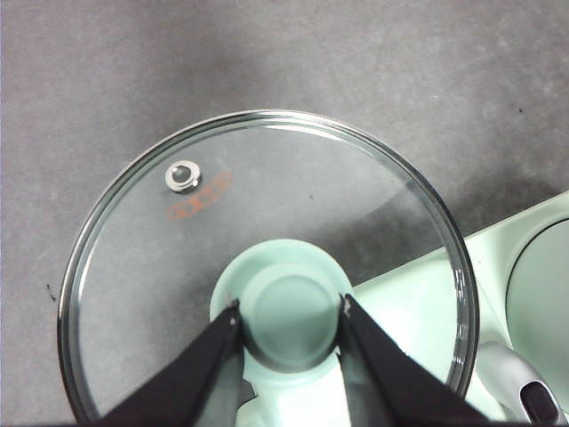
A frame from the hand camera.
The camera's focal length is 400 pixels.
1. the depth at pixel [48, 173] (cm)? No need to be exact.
35 centimetres.
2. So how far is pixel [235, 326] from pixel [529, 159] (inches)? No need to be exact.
15 inches.
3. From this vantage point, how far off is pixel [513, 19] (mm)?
413 millimetres.
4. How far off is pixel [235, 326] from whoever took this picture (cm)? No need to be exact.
10 centimetres.
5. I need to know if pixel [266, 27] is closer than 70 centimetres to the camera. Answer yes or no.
Yes.
